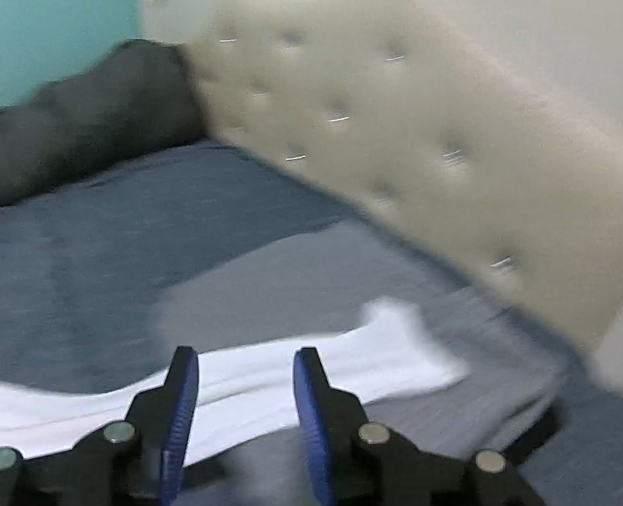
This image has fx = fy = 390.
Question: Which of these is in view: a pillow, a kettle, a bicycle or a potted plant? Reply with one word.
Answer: Pillow

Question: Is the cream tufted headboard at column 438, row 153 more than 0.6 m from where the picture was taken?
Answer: no

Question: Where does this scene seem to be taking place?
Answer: On a bed

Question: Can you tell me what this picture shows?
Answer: A black gripper with blue-lined fingers is held over white and grey fabric on a dark blue bed, with a dark pillow and a cream tufted headboard behind.

